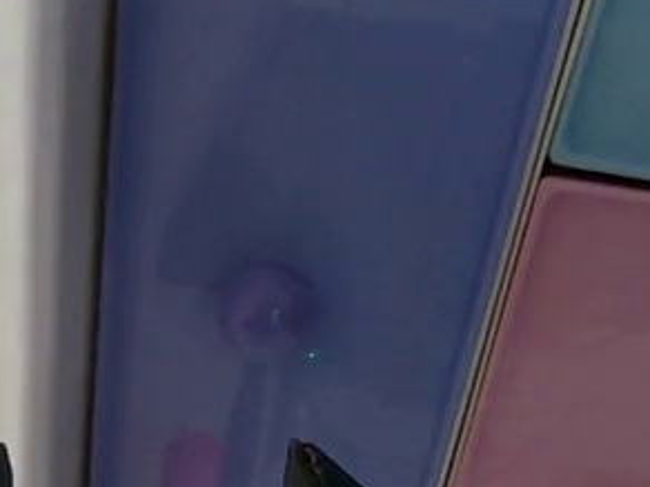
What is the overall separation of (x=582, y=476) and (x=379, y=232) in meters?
0.065

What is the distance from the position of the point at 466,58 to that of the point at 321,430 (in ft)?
0.257

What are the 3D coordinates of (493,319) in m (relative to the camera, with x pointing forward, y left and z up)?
(0.173, -0.032, -0.015)

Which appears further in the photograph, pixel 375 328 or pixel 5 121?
pixel 375 328

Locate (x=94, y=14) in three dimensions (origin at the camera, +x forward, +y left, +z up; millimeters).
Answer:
(158, 41, 41)

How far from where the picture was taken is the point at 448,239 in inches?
6.64

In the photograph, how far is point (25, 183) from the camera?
139mm

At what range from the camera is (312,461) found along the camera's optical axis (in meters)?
0.130

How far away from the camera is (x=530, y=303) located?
171mm

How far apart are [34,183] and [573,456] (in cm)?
11.7

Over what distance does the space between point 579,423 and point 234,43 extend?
9.9 cm

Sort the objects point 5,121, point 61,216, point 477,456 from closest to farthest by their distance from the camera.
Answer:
point 5,121
point 61,216
point 477,456

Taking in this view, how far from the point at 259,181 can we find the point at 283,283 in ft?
0.069

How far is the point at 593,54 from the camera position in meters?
0.158

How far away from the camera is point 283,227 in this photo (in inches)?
6.81

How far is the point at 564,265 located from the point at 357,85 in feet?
0.164

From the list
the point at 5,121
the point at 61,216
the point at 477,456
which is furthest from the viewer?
the point at 477,456

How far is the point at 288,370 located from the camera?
181 mm

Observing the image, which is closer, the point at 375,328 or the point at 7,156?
the point at 7,156

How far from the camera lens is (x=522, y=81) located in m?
0.159

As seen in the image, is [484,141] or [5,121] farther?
[484,141]

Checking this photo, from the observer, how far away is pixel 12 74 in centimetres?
12.8

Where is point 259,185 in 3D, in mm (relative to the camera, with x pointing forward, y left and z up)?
(171, 13, 11)
